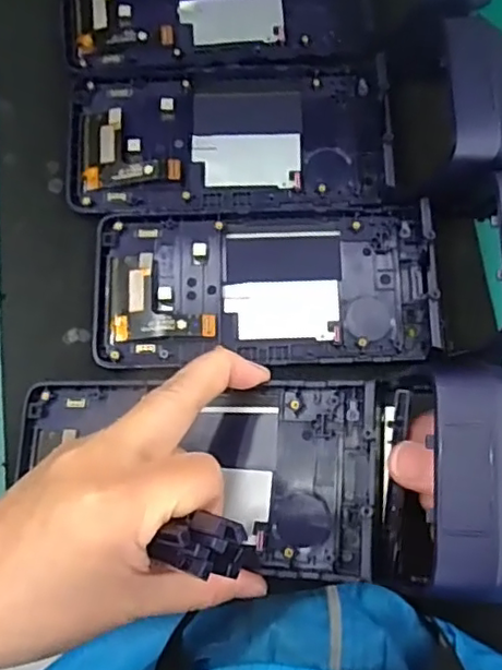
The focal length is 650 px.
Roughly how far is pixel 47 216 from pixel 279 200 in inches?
4.75

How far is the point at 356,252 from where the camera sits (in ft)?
1.08

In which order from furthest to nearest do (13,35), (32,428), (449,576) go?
(13,35) → (32,428) → (449,576)

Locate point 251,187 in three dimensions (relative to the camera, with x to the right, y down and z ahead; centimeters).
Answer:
(0.1, -7.6, 34.2)

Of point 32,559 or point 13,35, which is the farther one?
point 13,35

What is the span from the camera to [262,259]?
0.33 m

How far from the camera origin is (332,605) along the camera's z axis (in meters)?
0.35

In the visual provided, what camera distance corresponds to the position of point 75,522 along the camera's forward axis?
0.21 meters

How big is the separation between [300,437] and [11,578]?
12.1 centimetres

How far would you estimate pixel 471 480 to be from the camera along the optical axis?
208mm

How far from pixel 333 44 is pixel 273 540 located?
26.1 cm

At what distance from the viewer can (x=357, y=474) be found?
262 millimetres

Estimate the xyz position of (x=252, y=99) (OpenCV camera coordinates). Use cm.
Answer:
(0.2, -12.6, 35.8)

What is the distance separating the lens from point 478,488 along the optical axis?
8.15 inches

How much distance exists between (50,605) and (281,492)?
0.10m

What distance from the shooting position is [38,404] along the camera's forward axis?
310 millimetres

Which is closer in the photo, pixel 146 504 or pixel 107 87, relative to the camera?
pixel 146 504

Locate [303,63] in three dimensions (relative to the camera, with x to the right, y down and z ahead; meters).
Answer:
(0.029, -0.146, 0.359)

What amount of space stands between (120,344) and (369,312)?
0.12m

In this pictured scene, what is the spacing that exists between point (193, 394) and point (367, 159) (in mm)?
167

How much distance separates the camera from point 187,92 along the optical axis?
360 millimetres

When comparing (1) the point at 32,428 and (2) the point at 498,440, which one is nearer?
(2) the point at 498,440

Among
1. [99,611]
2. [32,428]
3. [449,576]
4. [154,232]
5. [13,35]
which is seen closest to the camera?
[449,576]
